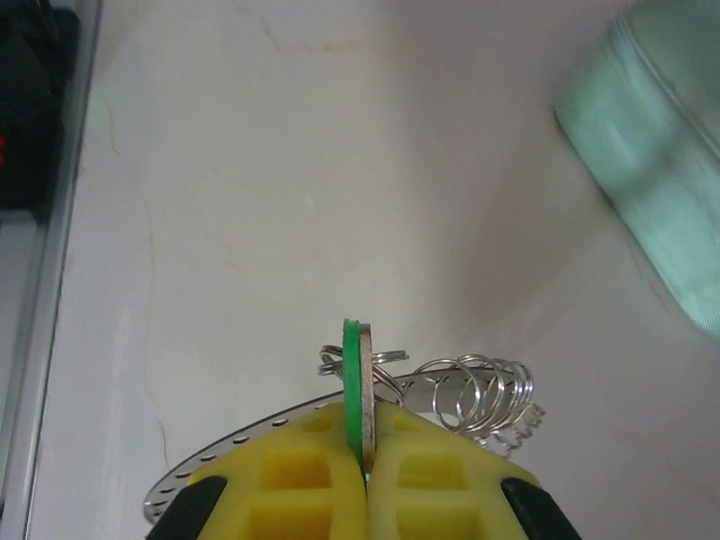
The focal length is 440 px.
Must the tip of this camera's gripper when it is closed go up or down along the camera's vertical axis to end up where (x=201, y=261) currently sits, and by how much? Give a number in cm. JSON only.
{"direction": "up", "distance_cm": 3.9}

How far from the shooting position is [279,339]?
282mm

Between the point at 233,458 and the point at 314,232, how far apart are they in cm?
25.3

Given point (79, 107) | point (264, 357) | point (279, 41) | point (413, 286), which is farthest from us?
point (279, 41)

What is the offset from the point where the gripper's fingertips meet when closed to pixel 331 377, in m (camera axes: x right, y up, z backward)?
(-0.018, -0.034, -0.183)

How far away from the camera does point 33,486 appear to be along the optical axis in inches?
9.24

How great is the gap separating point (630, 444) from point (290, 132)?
1.069ft

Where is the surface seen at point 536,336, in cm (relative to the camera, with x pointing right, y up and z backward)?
(12.3, -4.6, -30.5)

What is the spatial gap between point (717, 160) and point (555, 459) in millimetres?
215

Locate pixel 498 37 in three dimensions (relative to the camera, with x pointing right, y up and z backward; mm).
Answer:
(137, 226, -427)

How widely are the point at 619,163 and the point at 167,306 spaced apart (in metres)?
0.343

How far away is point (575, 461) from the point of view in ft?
0.898

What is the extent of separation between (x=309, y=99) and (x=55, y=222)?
20.9cm

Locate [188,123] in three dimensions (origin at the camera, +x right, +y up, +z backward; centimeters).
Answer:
(-13.2, 11.4, -34.2)

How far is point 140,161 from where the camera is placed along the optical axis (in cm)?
32.3

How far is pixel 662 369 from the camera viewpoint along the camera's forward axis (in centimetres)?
30.6

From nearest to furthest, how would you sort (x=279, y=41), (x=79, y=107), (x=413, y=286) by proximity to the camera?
1. (x=413, y=286)
2. (x=79, y=107)
3. (x=279, y=41)

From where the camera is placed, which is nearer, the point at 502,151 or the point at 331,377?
the point at 331,377

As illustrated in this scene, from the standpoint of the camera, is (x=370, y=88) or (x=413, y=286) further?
(x=370, y=88)

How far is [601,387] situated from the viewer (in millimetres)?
295

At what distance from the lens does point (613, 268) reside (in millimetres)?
335

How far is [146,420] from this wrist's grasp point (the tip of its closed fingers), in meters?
0.209

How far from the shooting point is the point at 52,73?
320mm

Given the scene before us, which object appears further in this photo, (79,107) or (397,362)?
(79,107)

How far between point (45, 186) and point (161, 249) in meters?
0.095

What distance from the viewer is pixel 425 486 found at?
73 millimetres

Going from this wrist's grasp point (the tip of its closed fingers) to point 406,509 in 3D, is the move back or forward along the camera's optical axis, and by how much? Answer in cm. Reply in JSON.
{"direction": "back", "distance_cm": 3.6}
